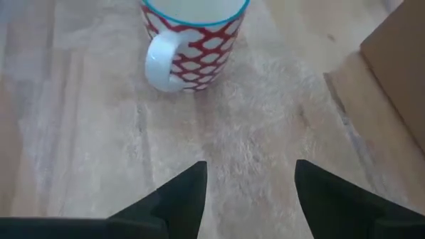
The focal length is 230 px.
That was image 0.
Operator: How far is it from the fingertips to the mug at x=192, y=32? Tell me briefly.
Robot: Distance is 108 millimetres.
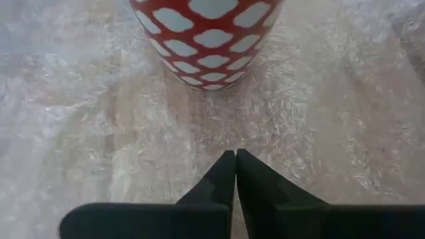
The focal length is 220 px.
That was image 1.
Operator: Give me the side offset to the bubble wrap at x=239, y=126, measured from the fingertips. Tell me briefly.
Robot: 7 millimetres to the right, more or less.
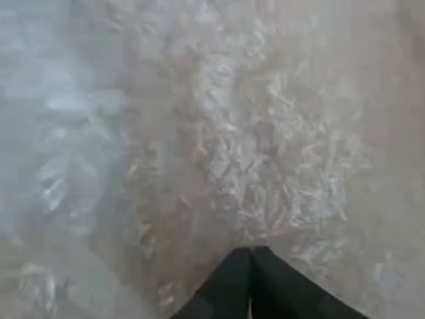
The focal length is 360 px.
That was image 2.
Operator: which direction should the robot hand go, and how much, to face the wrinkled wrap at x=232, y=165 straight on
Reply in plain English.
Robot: 4 millimetres to the left and 27 millimetres up to line up with the wrinkled wrap at x=232, y=165.
